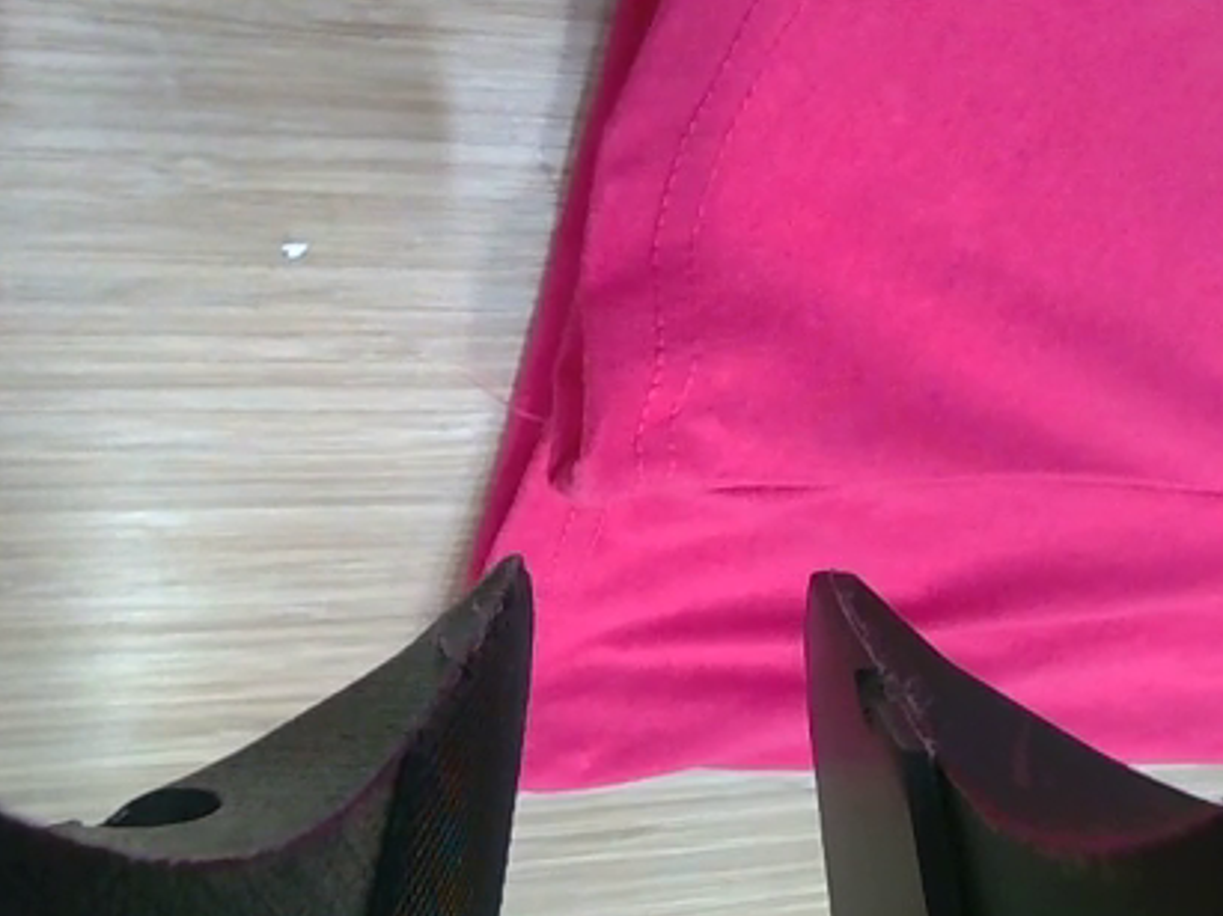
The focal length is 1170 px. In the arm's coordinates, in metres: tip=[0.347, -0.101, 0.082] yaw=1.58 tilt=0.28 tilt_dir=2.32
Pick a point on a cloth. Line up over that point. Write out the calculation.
Cloth: pixel (1132, 289)
Where the gripper would land: (602, 322)
Error right in the image ~ 0.101 m
Error up in the image ~ -0.009 m, ignoring height (the point only appears above the landing spot because of the viewpoint)
Image right, in the arm's axes = (cos(yaw), sin(yaw)) = (cos(1.58), sin(1.58)) = (-0.009, 1.000)
Image up, in the arm's axes = (-sin(yaw), cos(yaw)) = (-1.000, -0.009)
Move = error right * image right + error up * image up = 0.101 * (-0.009, 1.000) + (-0.009) * (-1.000, -0.009) = (0.008, 0.101) m
New position = tip + move = (0.347, -0.101) + (0.008, 0.101) = (0.355, 0.000) m
Length of the move = sqrt(0.008**2 + 0.101**2) = 0.101 m
Already lined up (within 0.02 m)? 0.101 >= 0.02, so no
